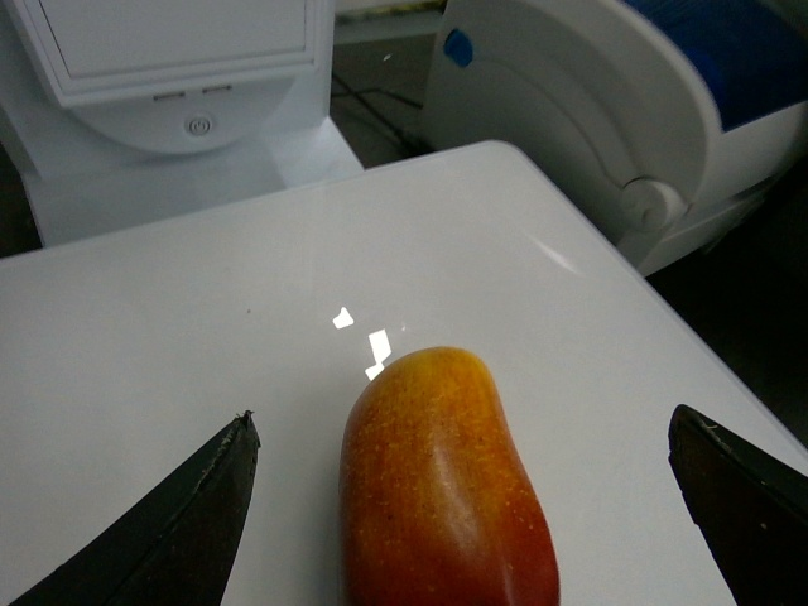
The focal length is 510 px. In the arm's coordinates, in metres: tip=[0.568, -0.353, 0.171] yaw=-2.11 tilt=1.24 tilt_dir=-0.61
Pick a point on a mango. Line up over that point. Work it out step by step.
Mango: at (445, 524)
Going straight down, the gripper lands at: (423, 505)
Offset right in the image ≈ 0.006 m
Offset up in the image ≈ -0.004 m
Image right, in the arm's axes = (cos(yaw), sin(yaw)) = (cos(-2.11), sin(-2.11)) = (-0.513, -0.858)
Image up, in the arm's axes = (-sin(yaw), cos(yaw)) = (0.858, -0.513)
Move = offset right * image right + offset up * image up = 0.006 * (-0.513, -0.858) + (-0.004) * (0.858, -0.513) = (-0.007, -0.003) m
New position = tip + move = (0.568, -0.353) + (-0.007, -0.003) = (0.561, -0.356) m
Distance to move = sqrt((-0.007)^2 + (-0.003)^2) = 0.008 m
Lined up to begin with (within 0.02 m)? 0.008 < 0.02, so yes
